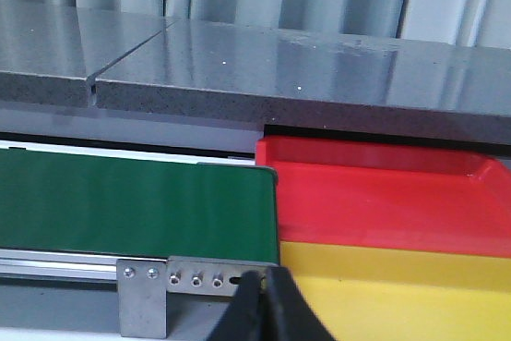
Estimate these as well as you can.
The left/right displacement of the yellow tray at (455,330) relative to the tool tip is 14.9 cm to the right.
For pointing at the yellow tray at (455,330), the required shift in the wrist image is down.
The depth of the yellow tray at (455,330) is 36.2 cm.
